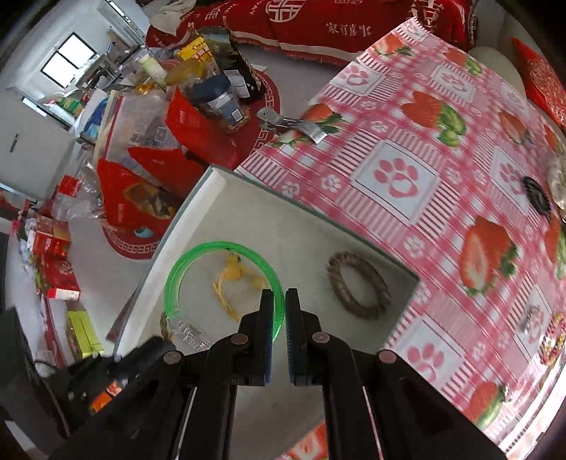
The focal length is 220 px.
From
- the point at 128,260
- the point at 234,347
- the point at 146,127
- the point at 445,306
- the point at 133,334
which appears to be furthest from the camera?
the point at 128,260

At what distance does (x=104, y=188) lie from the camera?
310mm

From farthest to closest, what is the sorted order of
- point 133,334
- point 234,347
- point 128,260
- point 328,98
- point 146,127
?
point 128,260
point 146,127
point 328,98
point 133,334
point 234,347

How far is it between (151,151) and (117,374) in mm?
339

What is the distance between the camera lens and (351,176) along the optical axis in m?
0.20

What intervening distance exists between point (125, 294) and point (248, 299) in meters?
1.16

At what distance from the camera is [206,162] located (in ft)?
1.28

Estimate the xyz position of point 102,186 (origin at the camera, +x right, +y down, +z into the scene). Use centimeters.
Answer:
(-33.5, -10.5, 30.8)

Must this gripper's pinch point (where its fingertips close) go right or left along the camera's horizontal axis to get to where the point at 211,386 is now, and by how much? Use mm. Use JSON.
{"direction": "left", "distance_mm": 20}

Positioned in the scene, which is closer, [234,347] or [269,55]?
[234,347]

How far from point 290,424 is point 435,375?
0.14m

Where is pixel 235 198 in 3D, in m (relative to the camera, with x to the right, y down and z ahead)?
(-0.043, -0.044, 0.217)

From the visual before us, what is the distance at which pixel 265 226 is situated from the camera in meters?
0.20

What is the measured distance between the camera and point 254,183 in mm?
183

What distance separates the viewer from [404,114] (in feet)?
0.63

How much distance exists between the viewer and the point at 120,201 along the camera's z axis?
0.34 metres

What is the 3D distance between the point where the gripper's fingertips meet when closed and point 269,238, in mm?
79

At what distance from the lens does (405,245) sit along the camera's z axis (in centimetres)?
16.7

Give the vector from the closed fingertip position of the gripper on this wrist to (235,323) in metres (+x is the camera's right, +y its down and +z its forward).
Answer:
(-0.040, 0.039, 0.059)

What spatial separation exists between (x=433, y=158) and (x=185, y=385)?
26.5cm

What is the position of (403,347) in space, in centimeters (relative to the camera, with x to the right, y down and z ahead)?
(10.8, 9.1, 14.7)

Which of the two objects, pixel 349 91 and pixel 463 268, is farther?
pixel 349 91

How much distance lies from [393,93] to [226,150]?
354 millimetres

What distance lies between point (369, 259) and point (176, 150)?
0.30 meters

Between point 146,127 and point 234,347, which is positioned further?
point 146,127

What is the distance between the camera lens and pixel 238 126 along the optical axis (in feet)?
1.63

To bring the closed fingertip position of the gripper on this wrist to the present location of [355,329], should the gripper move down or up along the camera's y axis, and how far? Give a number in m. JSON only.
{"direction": "down", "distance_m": 0.036}
